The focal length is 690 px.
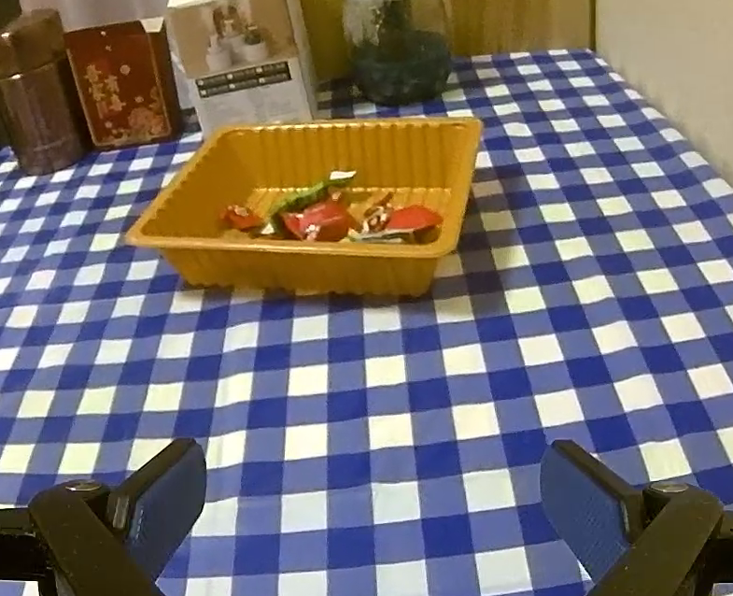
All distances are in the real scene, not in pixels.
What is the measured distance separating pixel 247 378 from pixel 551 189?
33.8 centimetres

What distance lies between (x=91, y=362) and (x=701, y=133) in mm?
628

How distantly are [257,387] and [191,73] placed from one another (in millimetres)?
433

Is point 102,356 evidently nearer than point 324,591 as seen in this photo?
No

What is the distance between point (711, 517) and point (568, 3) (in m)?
0.93

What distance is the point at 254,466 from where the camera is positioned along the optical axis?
17.15 inches

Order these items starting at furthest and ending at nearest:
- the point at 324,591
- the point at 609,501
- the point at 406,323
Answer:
the point at 406,323 → the point at 324,591 → the point at 609,501

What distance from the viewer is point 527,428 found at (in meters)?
0.43

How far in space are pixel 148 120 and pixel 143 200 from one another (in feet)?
0.47

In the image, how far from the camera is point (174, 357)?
53.2 cm

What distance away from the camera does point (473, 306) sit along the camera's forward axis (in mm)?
530

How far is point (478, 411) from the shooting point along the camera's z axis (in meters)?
0.45

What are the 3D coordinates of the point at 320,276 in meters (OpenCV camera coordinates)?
(-0.036, -0.017, 0.550)

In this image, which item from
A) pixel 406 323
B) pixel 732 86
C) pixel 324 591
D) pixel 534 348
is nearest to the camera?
pixel 324 591

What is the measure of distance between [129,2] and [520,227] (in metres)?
1.45

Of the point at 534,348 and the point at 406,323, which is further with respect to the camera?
the point at 406,323

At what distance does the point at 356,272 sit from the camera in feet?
1.76

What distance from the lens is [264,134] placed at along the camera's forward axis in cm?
68.6

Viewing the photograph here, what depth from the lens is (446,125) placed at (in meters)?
0.63

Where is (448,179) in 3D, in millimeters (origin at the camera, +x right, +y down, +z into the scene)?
(78, -112, 655)

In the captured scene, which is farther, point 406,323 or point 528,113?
point 528,113

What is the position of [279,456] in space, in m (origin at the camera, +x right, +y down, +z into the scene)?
(-0.056, 0.102, 0.440)

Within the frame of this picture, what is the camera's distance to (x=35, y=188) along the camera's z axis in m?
0.80
